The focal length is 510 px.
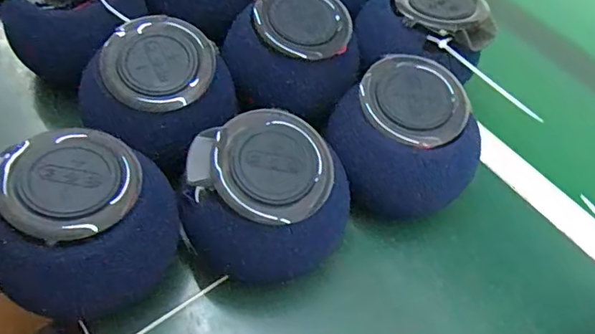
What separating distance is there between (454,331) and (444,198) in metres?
0.113

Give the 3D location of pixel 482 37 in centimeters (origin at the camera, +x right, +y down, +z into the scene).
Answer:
(18.2, -12.7, 49.8)

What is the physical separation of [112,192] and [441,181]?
26.7 centimetres

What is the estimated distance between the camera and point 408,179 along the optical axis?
0.436 metres

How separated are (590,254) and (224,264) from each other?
1.168 ft

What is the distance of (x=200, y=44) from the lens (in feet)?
1.420

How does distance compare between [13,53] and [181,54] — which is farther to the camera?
[13,53]

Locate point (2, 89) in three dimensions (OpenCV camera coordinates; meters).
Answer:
(-0.293, -0.077, 0.504)

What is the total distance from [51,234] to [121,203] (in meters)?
0.046

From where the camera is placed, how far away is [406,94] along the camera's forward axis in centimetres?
43.2

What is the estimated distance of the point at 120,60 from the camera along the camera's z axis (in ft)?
1.346

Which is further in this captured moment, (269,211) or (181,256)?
(181,256)

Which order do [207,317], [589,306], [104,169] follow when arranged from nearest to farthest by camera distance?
[104,169] → [207,317] → [589,306]

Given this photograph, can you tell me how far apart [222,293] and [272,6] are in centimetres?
26.0

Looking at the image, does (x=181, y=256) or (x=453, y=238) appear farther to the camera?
(x=453, y=238)

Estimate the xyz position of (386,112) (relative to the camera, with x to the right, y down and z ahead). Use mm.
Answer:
(74, -45, 422)

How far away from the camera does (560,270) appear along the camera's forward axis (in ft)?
1.550

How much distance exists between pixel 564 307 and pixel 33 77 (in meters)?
0.552

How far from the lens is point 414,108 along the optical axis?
0.422 metres

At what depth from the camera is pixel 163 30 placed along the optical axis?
0.432m

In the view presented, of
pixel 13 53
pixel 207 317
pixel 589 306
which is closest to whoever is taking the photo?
pixel 207 317

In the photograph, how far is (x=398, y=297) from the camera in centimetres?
43.9

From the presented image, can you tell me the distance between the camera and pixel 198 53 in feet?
1.412
